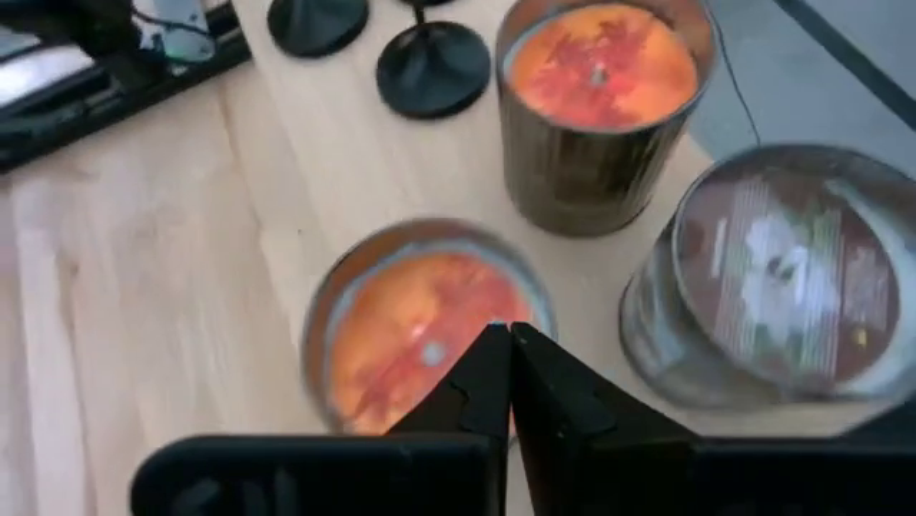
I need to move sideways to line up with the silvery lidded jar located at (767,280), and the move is 0.08 m to the right.
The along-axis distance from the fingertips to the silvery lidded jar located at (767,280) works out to 0.03 m.
